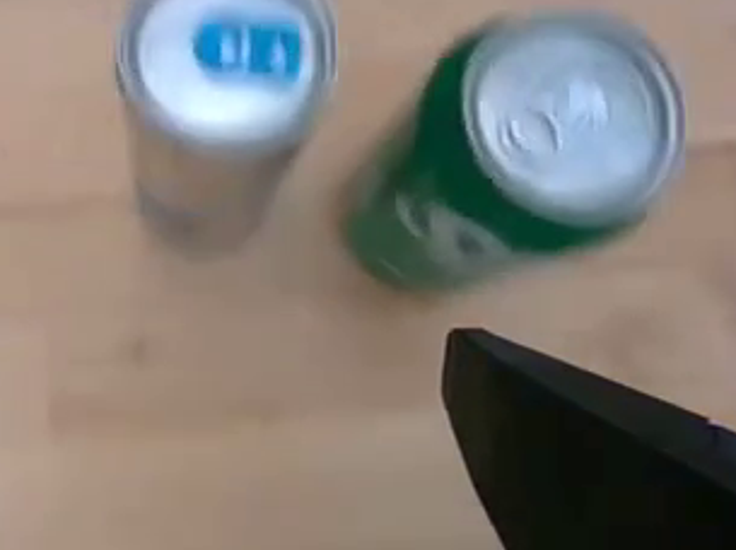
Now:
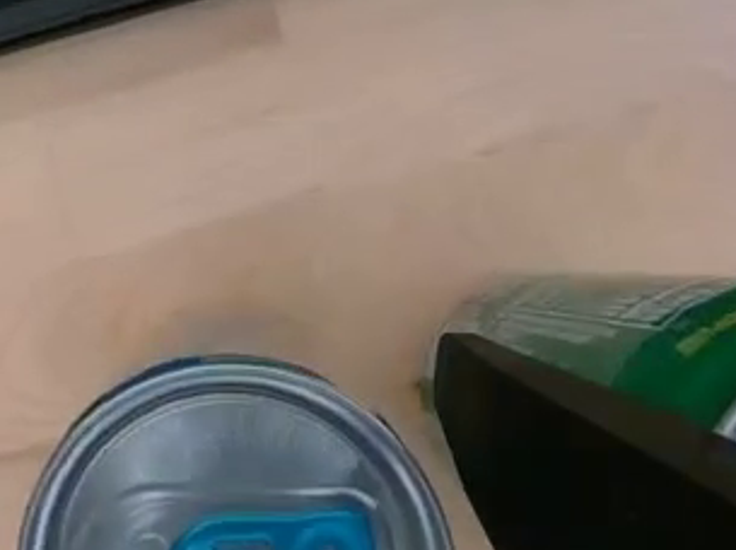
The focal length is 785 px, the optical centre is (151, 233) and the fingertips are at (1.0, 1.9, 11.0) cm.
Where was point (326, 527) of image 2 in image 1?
[278, 27]
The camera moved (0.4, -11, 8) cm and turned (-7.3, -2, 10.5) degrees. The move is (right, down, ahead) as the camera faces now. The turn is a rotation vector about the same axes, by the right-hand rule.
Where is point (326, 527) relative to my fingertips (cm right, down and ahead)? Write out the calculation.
Match in image 1: (278, 27)
Lens distortion: small
Corrected for the turn = (278, 27) rotated by (7.3, 2, -10.5) degrees = (261, -109)
Parallax in y = -109 - 527 = -636 px
Pixels from centre = -109 - 233 = -342 px
Depth = (focal length * move down - pixels from centre * move ahead) / parallax = (785 * (-11) - (-342) * 8) / (-636) = (-8635 - (-2736)) / (-636) = -5899 / (-636) = 9.3 cm
Right of the camera = (x - centre x) * depth / focal length = (326 - 151) * 9.3 / 785 = 2.1 cm
Down from the camera = (y - centre y) * depth / focal length = (527 - 233) * 9.3 / 785 = 3.5 cm
From the fingertips = (right, down, depth) - fingertips = (2.1, 3.5, 9.3) - (1.0, 1.9, 11.0) = (1.1, 1.6, -1.7) cm
Would closing now pinch that exact spot? yes
